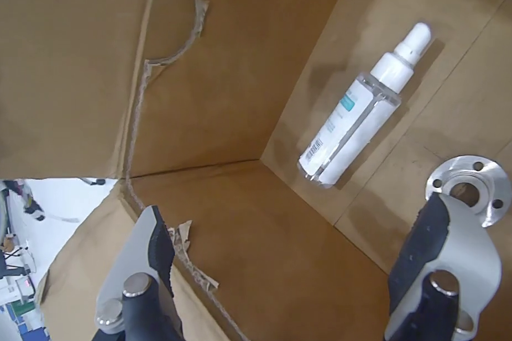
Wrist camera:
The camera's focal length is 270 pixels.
Answer down or up: on screen, which way is the round metal flange @ x=474, y=179 from the white spray bottle @ x=370, y=100?
down
Is the white spray bottle @ x=370, y=100 skinnier than 0.72 inches? Write 1 for yes and 0 for no.
0
Give the horizontal direction the round metal flange @ x=474, y=179 has to move in to be centred in the image.
left
Which way across the photo must the round metal flange @ x=474, y=179 be dragged so that it reaches the white spray bottle @ x=370, y=100? Answer right or left.
left
